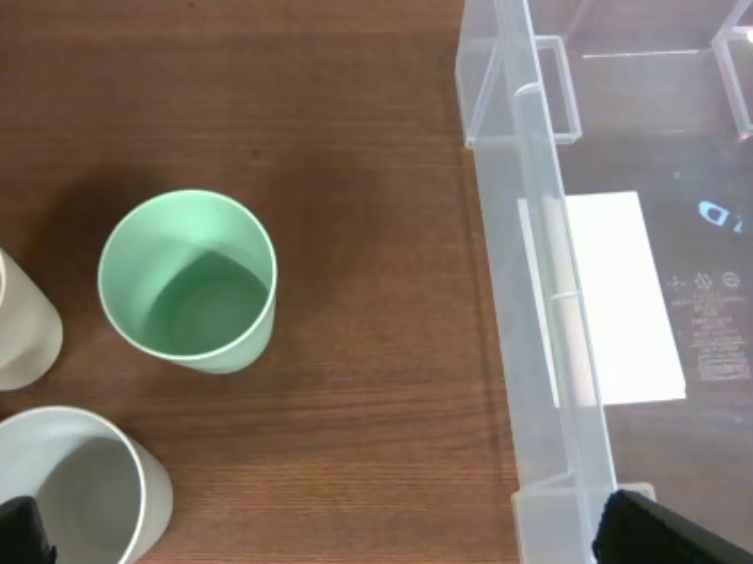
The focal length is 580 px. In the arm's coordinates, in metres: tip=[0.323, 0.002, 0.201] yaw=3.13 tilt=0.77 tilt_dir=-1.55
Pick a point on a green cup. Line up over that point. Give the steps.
Green cup: at (187, 267)
Spot straight below the gripper: (337, 517)
Gap right in the picture ≈ -0.081 m
Gap up in the picture ≈ 0.127 m
Picture right, in the arm's axes = (cos(yaw), sin(yaw)) = (cos(3.13), sin(3.13)) = (-1.000, 0.012)
Picture up, in the arm's axes = (-sin(yaw), cos(yaw)) = (-0.012, -1.000)
Move = gap right · picture right + gap up · picture up = -0.081 · (-1.000, 0.012) + 0.127 · (-0.012, -1.000) = (0.079, -0.128) m
Target = tip + move = (0.323, 0.002) + (0.079, -0.128) = (0.402, -0.126) m
Distance to move = √(0.079² + (-0.128)²) = 0.150 m
Lined up before moving (within 0.02 m)? 0.150 ≥ 0.02, so no
